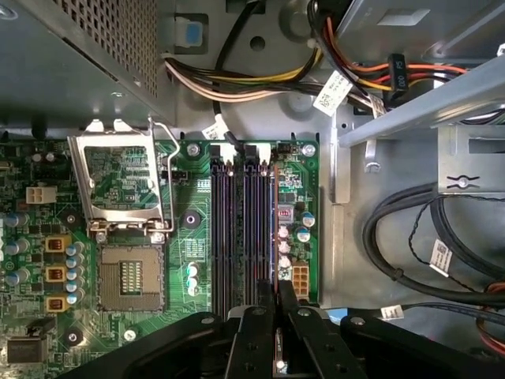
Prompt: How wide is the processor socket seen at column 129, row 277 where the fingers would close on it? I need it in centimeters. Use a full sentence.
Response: In reality, the processor socket seen at column 129, row 277 is 4.0 centimeters wide.

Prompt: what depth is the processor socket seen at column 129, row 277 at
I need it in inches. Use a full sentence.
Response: Seen from the camera, the processor socket seen at column 129, row 277 lies at a depth of 7.7 inches.

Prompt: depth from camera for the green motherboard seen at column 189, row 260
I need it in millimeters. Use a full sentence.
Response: In camera coordinates, the green motherboard seen at column 189, row 260 has a depth of 198 millimeters.

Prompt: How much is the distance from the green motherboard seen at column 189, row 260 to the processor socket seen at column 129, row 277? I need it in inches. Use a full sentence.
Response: The green motherboard seen at column 189, row 260 and the processor socket seen at column 129, row 277 are 1.5 inches apart.

